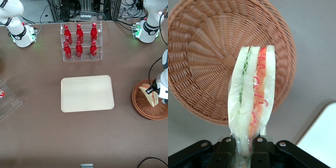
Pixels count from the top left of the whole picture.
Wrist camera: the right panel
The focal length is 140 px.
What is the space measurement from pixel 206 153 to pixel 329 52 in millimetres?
326

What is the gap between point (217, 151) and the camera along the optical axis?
9.9 centimetres

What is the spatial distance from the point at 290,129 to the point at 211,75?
25.9 cm

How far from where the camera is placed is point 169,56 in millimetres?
311

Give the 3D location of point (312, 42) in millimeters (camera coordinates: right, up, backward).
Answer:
(141, 97, -310)

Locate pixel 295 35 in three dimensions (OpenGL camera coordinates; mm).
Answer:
(101, 113, -310)

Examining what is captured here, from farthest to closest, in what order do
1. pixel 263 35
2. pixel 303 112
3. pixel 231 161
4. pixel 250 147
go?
1. pixel 303 112
2. pixel 263 35
3. pixel 250 147
4. pixel 231 161

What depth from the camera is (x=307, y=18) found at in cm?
29.8

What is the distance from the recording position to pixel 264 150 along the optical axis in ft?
0.331

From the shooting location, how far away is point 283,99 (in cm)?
29.3

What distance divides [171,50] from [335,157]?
0.516 m

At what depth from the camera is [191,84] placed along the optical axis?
351mm

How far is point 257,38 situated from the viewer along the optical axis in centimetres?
30.7

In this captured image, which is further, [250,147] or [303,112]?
[303,112]

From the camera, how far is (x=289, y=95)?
34.9 cm

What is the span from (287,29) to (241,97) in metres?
0.178

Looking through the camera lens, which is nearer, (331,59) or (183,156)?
(183,156)
